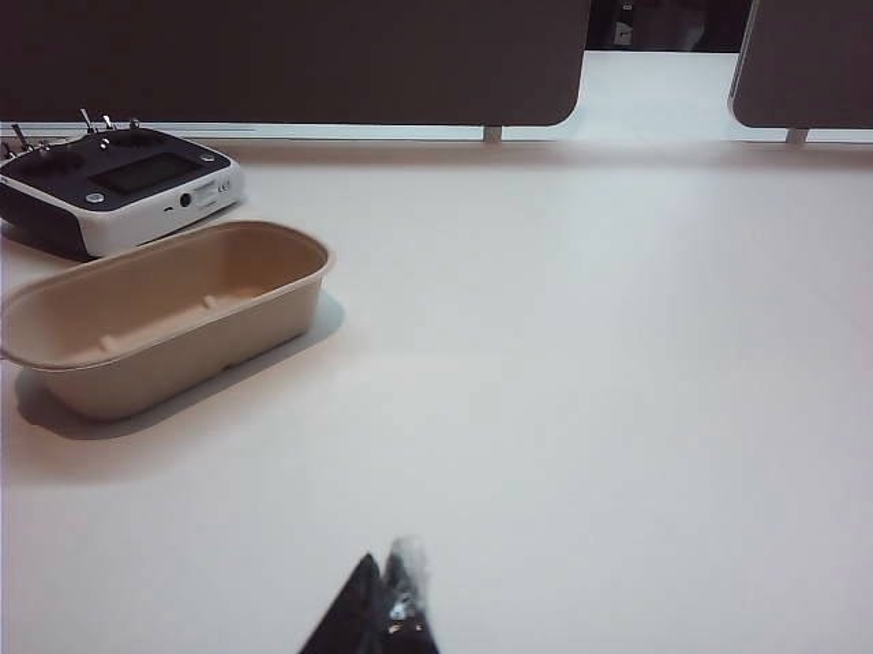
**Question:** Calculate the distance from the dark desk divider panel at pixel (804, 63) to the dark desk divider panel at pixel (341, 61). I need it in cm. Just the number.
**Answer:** 55.0

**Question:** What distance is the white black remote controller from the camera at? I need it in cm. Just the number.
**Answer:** 49.3

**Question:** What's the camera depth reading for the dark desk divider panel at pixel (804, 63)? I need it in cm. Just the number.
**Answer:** 74.5

